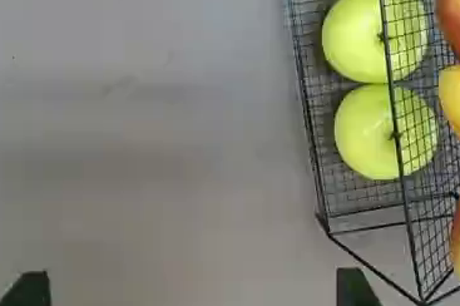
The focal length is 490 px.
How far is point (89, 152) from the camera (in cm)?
59.7
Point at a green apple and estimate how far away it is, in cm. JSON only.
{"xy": [355, 43], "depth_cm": 50.1}
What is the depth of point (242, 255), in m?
0.618
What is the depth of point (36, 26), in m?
0.575
